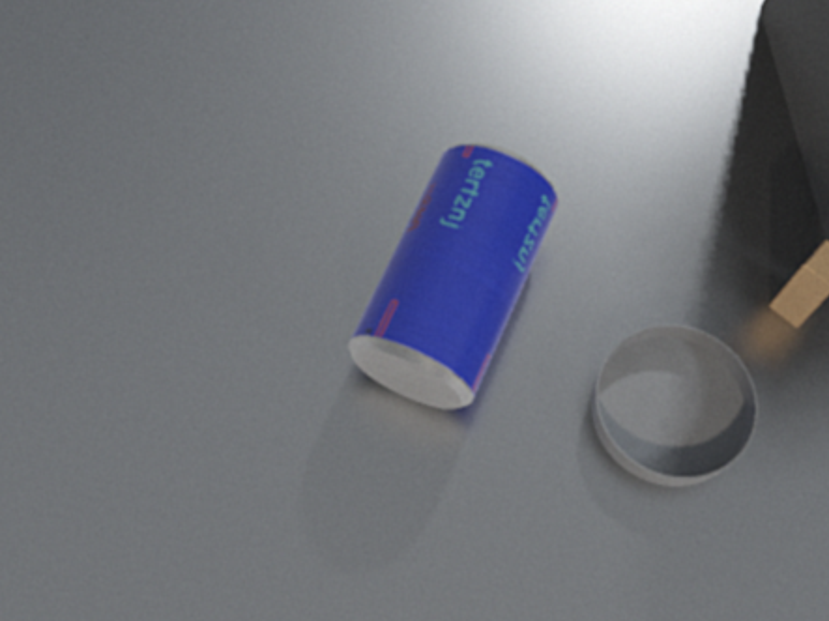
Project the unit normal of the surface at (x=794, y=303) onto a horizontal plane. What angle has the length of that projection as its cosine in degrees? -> 0
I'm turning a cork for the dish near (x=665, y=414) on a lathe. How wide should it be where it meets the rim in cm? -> 8
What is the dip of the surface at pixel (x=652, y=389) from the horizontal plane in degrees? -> 0
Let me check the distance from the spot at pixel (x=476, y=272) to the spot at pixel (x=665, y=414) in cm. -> 13
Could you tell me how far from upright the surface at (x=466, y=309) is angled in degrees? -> 62
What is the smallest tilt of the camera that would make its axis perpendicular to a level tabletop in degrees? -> 21
